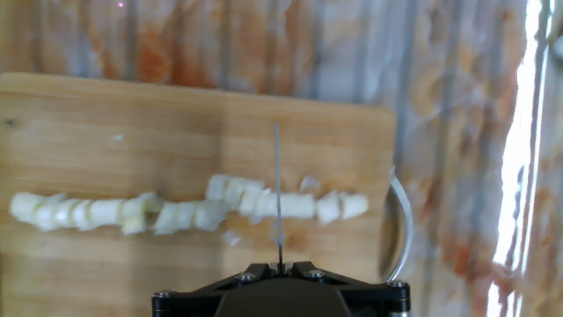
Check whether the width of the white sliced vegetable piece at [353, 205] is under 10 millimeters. no
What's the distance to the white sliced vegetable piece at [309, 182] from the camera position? That's 350 millimeters.
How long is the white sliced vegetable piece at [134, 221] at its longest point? It measures roughly 30 millimeters.
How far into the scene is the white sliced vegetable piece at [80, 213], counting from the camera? 325 millimeters or so.
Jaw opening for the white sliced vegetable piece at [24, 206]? About 22 millimeters, judging by the image.
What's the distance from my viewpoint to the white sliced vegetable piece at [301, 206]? It's about 340 millimeters away.
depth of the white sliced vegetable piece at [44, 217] About 325 millimeters.
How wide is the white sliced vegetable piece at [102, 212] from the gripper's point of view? I'd put it at 24 millimeters.
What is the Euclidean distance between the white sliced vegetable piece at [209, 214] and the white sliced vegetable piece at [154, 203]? Looks like 49 millimeters.
